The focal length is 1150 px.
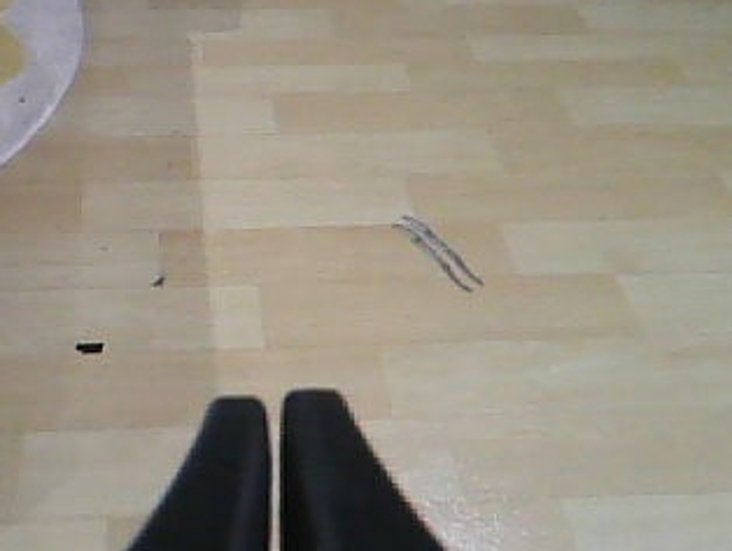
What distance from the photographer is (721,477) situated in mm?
1391

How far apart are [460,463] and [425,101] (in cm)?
72.2

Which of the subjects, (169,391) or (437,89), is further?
(437,89)

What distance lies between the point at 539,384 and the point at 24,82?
872 mm

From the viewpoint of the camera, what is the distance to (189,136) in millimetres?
1641

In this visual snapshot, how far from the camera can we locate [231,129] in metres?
1.662

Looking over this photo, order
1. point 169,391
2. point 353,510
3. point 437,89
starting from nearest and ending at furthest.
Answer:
point 353,510 < point 169,391 < point 437,89

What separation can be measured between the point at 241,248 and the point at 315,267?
0.329 ft

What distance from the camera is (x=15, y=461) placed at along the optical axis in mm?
1158

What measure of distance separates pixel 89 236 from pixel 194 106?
0.351 m

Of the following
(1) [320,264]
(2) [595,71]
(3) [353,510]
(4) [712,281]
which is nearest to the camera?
(3) [353,510]

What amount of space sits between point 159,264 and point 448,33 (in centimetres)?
77.2

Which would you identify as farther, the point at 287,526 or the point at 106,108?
the point at 106,108

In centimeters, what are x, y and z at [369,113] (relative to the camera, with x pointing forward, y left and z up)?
(172.7, -0.6, 24.3)

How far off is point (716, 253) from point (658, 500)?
497mm

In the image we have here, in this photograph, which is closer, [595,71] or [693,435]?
[693,435]

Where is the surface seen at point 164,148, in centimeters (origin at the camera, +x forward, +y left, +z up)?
(160.9, 28.4, 17.9)

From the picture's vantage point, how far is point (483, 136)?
169.8cm

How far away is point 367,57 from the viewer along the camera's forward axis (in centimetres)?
185.6

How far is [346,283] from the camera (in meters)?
1.410

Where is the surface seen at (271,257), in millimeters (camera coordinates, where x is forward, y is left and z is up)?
(1436, 117, 21)

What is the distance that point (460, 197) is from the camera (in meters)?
1.569

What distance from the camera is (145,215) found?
1481 mm
